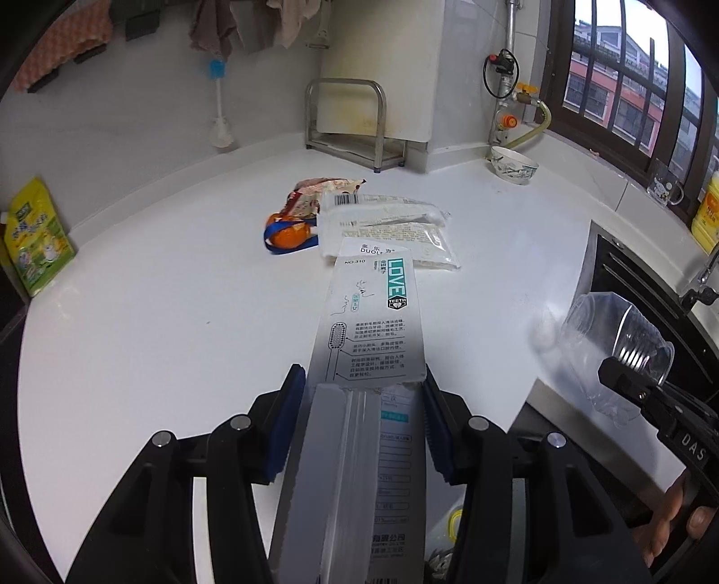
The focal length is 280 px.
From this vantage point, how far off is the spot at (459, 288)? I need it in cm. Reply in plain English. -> The camera is 26.1 cm from the spot at (459, 288).
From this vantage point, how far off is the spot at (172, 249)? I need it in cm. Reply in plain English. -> The camera is 28.4 cm from the spot at (172, 249).
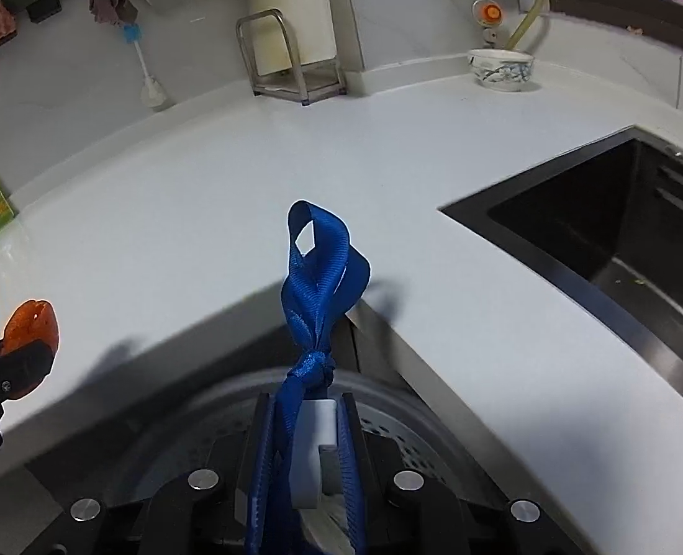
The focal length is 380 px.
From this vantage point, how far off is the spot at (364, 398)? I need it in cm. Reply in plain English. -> The camera is 24.2 cm from the spot at (364, 398).
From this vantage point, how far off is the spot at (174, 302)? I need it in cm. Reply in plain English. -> The camera is 23.7 cm from the spot at (174, 302).
